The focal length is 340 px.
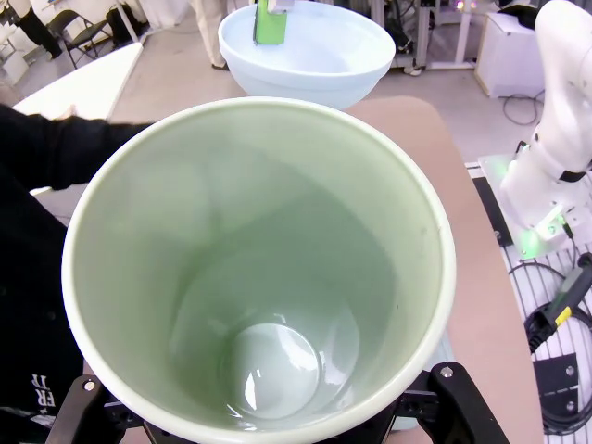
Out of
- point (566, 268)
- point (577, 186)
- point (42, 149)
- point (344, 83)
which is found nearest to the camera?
point (344, 83)

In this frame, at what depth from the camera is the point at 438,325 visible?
0.068 m

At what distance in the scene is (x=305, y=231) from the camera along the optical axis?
0.132 m

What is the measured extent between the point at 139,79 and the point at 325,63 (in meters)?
2.772

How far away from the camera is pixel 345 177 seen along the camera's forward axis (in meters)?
0.111

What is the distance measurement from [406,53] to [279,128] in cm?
212.6

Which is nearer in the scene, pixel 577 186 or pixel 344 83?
pixel 344 83

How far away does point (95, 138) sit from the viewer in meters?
0.418

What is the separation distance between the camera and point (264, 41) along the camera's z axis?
8.92 inches

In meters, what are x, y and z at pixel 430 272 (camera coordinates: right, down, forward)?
(0.036, 0.013, 0.085)

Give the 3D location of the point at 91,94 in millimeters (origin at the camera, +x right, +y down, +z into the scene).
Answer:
(-585, -371, 793)

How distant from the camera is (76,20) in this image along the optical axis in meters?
2.474

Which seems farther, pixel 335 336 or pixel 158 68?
pixel 158 68

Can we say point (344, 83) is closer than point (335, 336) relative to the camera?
No

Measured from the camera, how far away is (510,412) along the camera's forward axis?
28.8cm

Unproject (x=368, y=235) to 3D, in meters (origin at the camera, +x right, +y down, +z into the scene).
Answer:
(0.026, 0.005, 0.117)

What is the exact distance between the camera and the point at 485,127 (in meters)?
1.624

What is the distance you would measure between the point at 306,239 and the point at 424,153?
0.421 meters

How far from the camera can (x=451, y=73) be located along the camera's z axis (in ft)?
6.215

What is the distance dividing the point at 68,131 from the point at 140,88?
2323 millimetres

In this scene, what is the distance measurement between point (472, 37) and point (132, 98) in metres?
2.659

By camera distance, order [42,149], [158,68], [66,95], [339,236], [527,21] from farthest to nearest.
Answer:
[158,68] > [527,21] > [66,95] > [42,149] > [339,236]

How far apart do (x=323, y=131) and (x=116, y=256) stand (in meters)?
0.076
